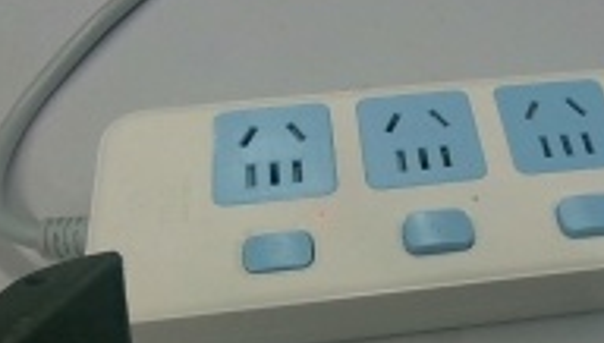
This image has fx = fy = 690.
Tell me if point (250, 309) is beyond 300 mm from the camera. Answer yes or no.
no
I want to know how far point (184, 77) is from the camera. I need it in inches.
Estimated at 10.4 in.
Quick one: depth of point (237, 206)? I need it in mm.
That's 189 mm.
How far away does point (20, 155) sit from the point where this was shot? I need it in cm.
Approximately 24.8 cm.
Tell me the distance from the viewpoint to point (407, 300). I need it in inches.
It's about 6.8 in away.
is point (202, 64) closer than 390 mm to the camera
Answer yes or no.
yes
